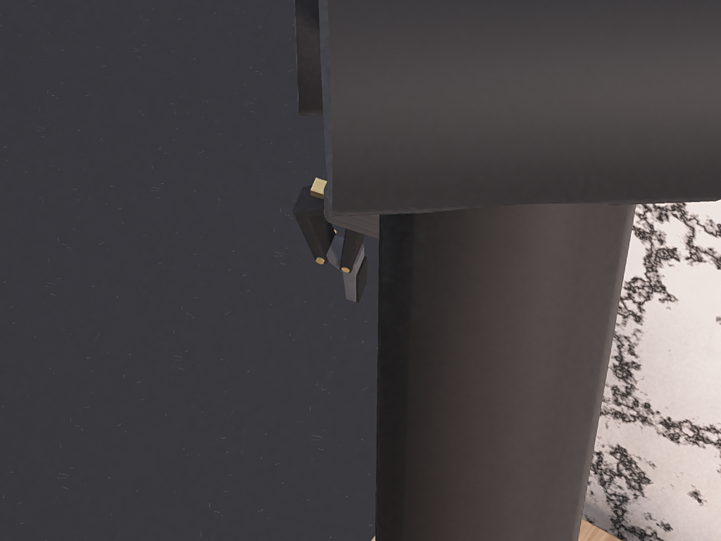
pixel x=93, y=152 range from camera (centimetres): 237
further back: pixel x=462, y=26 or pixel x=25, y=353: pixel x=25, y=353
pixel x=603, y=148 or pixel x=108, y=391 farther away: pixel x=108, y=391
measured distance pixel x=603, y=148 to pixel x=296, y=229 (centimetres): 196
pixel x=296, y=229 z distance from camera (centimetres): 226
